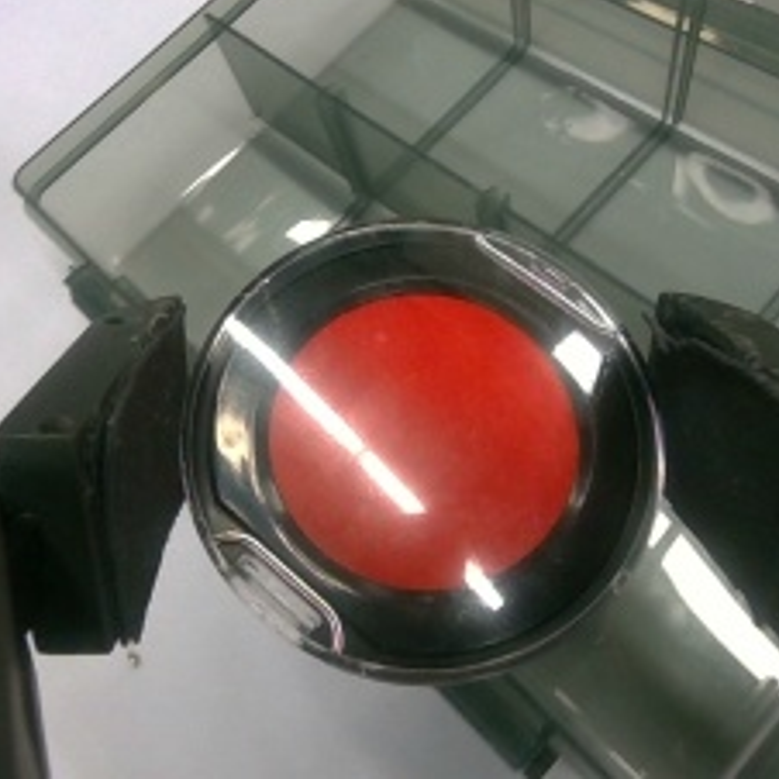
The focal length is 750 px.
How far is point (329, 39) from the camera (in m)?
0.232
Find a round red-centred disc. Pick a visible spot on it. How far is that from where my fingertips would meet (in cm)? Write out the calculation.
Where the fingertips would meet: at (423, 408), depth ≈ 11.2 cm
Round red-centred disc: at (422, 429), depth ≈ 8.5 cm
Ahead = object depth − fingertip depth = 8.5 − 11.2 = -2.7 cm
Right of the fingertips ≈ -0.2 cm
Down from the fingertips ≈ 0.1 cm
Distance = √(ahead² + right² + down²) = √((-2.7)² + (-0.2)² + 0.1²) = 2.7 cm
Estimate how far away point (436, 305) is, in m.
0.090
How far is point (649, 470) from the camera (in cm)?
8.2
